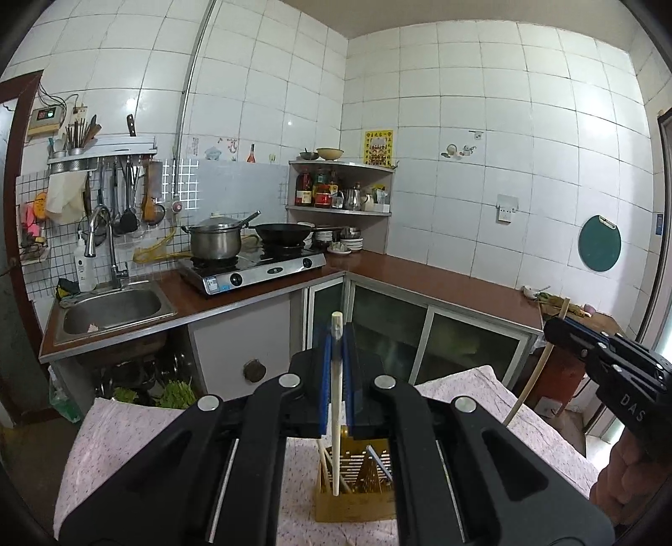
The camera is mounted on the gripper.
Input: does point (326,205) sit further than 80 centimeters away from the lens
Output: Yes.
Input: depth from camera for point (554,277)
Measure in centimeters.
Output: Estimated at 118.7 centimeters.
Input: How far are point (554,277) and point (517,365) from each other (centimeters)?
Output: Close to 70.4 centimeters.
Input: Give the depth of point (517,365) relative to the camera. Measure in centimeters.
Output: Roughly 92.0 centimeters.
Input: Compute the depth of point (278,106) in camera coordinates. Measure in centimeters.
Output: 148.7 centimeters, roughly.
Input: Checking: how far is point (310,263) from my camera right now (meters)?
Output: Depth: 1.356 meters.
